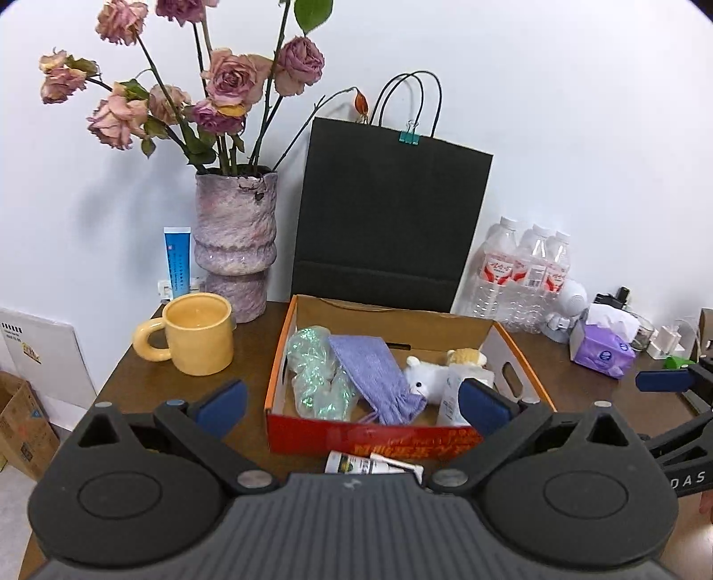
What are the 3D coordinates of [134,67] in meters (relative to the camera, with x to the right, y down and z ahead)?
(-0.400, -0.421, 0.393)

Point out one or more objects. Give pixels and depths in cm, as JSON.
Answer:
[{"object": "purple knit cloth", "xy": [374, 375], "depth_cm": 39.2}, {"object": "small white tube", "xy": [372, 464], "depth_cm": 30.5}, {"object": "open cardboard box", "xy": [379, 435], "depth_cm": 30.9}, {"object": "iridescent plastic bag", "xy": [317, 370], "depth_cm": 38.1}, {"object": "black paper bag", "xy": [388, 223], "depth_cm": 45.8}, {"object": "yellow mug", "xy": [196, 339], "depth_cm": 38.0}]

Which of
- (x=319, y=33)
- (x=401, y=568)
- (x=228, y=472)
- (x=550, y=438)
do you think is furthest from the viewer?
(x=319, y=33)

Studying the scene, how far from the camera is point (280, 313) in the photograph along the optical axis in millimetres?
582

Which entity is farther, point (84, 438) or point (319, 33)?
point (319, 33)

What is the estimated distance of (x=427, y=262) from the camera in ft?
1.60

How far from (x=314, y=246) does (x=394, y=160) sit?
163 mm

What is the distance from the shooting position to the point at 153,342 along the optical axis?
441mm

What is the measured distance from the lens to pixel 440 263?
1.601ft

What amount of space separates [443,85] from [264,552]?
0.61 m

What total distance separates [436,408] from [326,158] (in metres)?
0.36

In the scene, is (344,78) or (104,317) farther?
(104,317)

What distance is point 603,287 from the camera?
0.68 metres

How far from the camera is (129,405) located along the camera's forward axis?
33.1 centimetres

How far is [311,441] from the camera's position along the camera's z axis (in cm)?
31.2

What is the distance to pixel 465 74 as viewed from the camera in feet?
1.50

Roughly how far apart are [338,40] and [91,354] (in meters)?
0.92

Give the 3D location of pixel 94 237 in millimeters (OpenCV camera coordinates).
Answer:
(-550, -133, 540)
